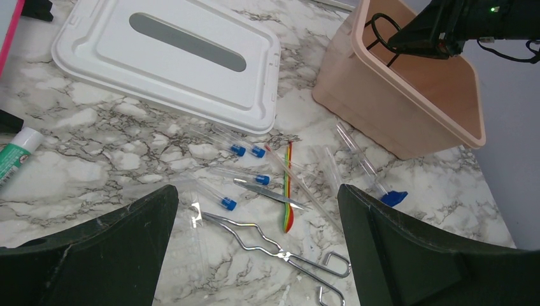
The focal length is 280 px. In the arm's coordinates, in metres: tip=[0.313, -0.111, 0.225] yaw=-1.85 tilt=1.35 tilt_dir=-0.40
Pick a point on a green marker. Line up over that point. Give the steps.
Green marker: at (16, 156)
Going straight down, the gripper lands at: (182, 243)
Gap right in the image ≈ -0.169 m
Gap up in the image ≈ 0.066 m
Image right, in the arm's axes = (cos(yaw), sin(yaw)) = (cos(-1.85), sin(-1.85)) = (-0.276, -0.961)
Image up, in the arm's axes = (-sin(yaw), cos(yaw)) = (0.961, -0.276)
Move = gap right × image right + gap up × image up = -0.169 × (-0.276, -0.961) + 0.066 × (0.961, -0.276) = (0.110, 0.144) m
Target = tip + move = (0.313, -0.111) + (0.110, 0.144) = (0.423, 0.033) m
Distance to move = √(0.110² + 0.144²) = 0.181 m
Lined up before moving (within 0.02 m)? 0.181 ≥ 0.02, so no
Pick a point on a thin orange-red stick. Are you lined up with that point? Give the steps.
Thin orange-red stick: at (286, 185)
Going straight down, the gripper lands at: (182, 243)
Gap right in the image ≈ 0.137 m
Gap up in the image ≈ 0.090 m
Image right, in the arm's axes = (cos(yaw), sin(yaw)) = (cos(-1.85), sin(-1.85)) = (-0.276, -0.961)
Image up, in the arm's axes = (-sin(yaw), cos(yaw)) = (0.961, -0.276)
Move = gap right × image right + gap up × image up = 0.137 × (-0.276, -0.961) + 0.090 × (0.961, -0.276) = (0.049, -0.156) m
Target = tip + move = (0.313, -0.111) + (0.049, -0.156) = (0.362, -0.267) m
Distance to move = √(0.049² + (-0.156)²) = 0.164 m
Lined up (within 0.02 m)? 0.164 ≥ 0.02, so no
